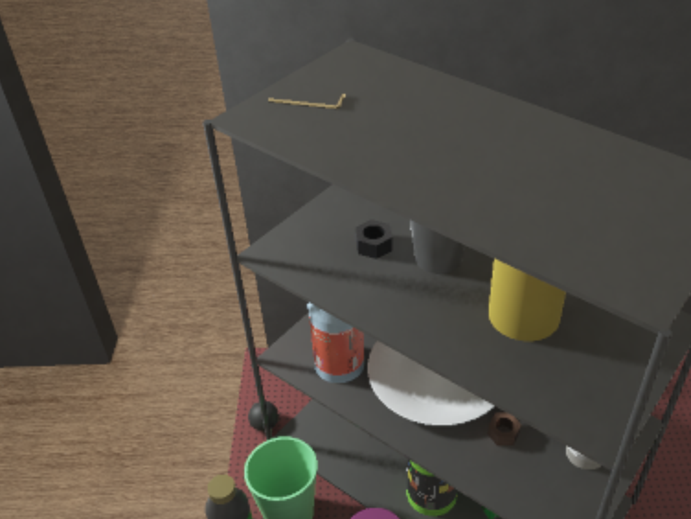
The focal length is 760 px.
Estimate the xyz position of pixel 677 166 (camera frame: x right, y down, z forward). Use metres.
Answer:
(0.293, -0.082, 0.644)

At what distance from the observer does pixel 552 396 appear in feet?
2.224

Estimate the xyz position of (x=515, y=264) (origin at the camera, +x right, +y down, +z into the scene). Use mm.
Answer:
(129, 3, 562)

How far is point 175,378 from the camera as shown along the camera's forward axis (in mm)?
2173

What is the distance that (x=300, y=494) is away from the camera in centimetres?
89.3

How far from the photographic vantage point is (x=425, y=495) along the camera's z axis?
3.085 ft

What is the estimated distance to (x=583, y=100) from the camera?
1.133 m

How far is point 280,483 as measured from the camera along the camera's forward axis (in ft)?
3.254

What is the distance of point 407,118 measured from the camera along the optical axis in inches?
28.28

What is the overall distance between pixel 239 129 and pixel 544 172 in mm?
283

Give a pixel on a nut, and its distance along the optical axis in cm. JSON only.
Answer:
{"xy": [373, 240], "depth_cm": 82.1}

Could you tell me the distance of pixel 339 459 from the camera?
1041 millimetres
